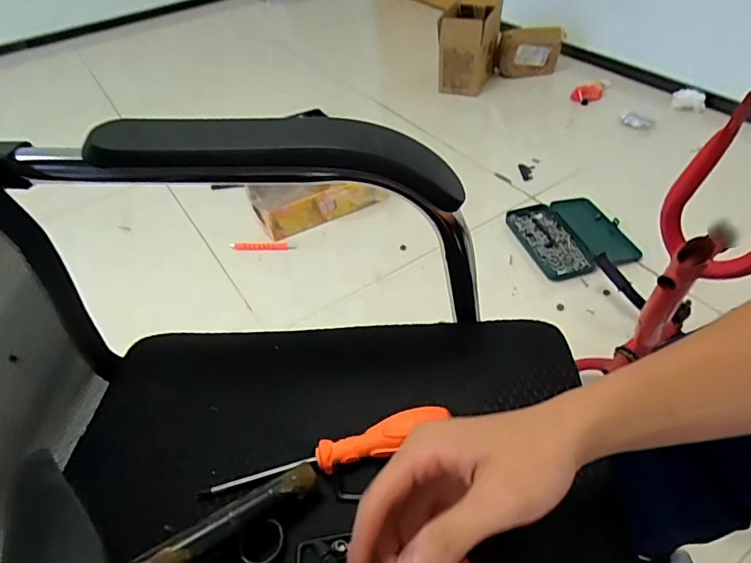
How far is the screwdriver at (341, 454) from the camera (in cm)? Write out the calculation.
Edges: (203, 494), (446, 408)
Actual size across the line of sight ~ 19.6 cm
Apparent size = sqrt((446 - 203)**2 + (494 - 408)**2) = 258 px
Focal length ~ 490 px
Distance = focal length * actual size / apparent size = 490 * 19.6 / 258 = 37.2 cm
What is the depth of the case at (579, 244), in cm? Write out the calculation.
Edges: (506, 215), (641, 256)
Actual size across the line of sight ~ 34.4 cm
Apparent size = sqrt((641 - 506)**2 + (256 - 215)**2) = 141 px
Distance = focal length * actual size / apparent size = 490 * 34.4 / 141 = 119.5 cm
